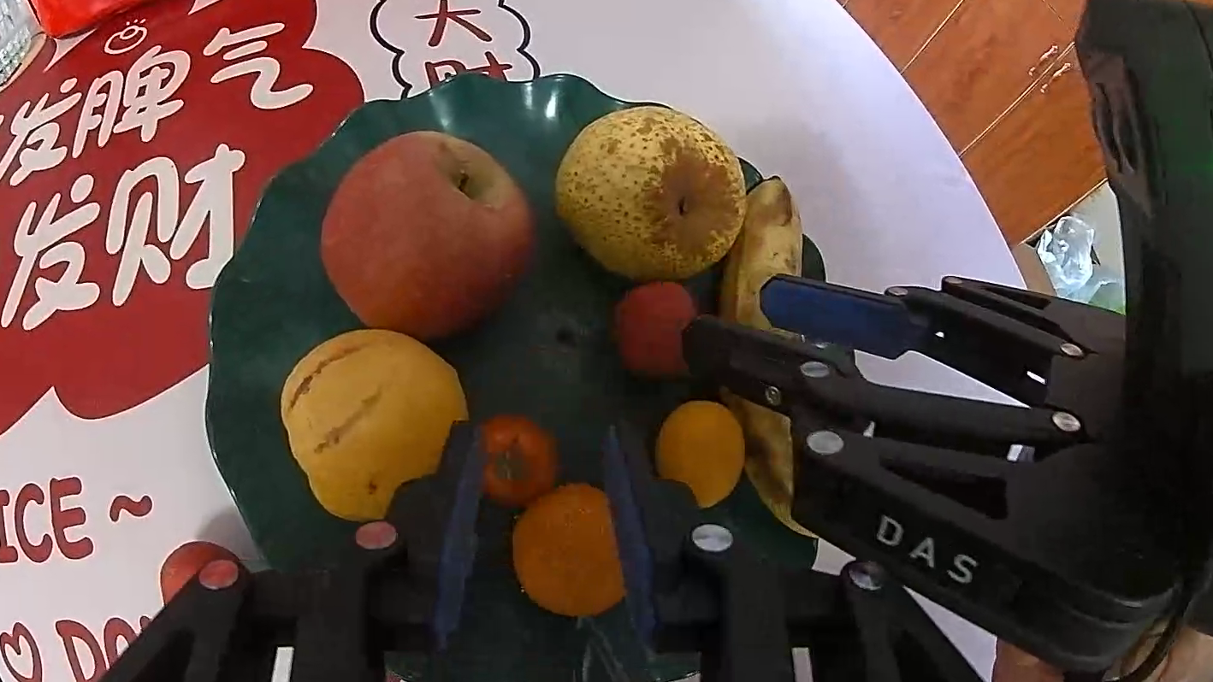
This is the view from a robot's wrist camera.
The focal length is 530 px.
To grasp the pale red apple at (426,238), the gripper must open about 2.5 in.
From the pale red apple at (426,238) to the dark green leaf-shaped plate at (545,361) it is 2.7 in.
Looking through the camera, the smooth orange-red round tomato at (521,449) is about 5.6 in away.
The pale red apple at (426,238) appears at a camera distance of 5.5 in.
